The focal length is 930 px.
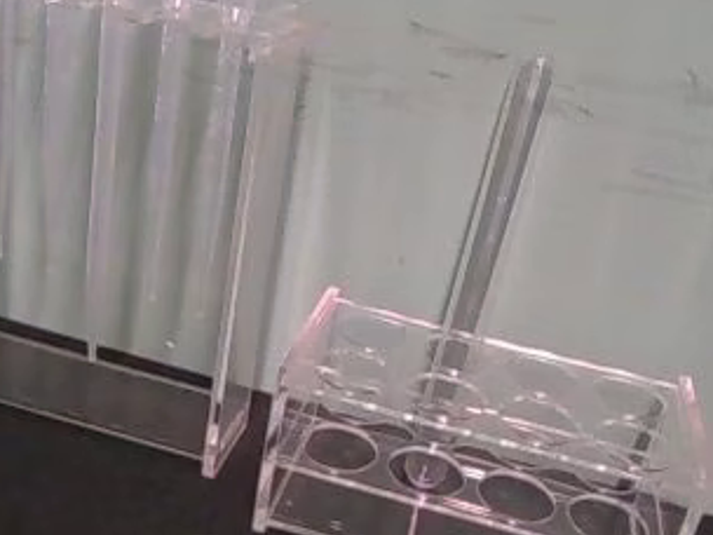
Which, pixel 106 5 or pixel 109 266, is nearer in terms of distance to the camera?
pixel 106 5

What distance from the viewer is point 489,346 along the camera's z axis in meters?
0.40

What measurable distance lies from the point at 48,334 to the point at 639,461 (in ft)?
0.94

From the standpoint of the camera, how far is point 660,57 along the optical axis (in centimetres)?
34.9

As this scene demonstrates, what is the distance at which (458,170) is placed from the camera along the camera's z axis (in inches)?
15.15

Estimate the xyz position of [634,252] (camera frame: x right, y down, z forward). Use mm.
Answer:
(115, -6, 380)

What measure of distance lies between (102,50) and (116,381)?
14.8 centimetres

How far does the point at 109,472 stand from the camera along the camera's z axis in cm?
36.9

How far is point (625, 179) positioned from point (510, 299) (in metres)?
0.07

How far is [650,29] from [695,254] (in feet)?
0.30

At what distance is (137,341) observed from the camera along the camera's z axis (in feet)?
1.49

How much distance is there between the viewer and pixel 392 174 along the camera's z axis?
0.39 metres

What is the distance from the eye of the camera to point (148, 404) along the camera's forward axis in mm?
413

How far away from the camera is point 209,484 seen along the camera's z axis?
375 mm

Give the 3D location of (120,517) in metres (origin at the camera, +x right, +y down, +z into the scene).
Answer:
(-0.089, 0.094, 0.347)

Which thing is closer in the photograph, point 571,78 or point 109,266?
point 571,78

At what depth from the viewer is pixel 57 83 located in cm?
41.1

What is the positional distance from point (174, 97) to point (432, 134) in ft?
0.38

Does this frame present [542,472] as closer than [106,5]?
No

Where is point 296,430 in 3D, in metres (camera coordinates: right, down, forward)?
(-0.026, 0.070, 0.397)
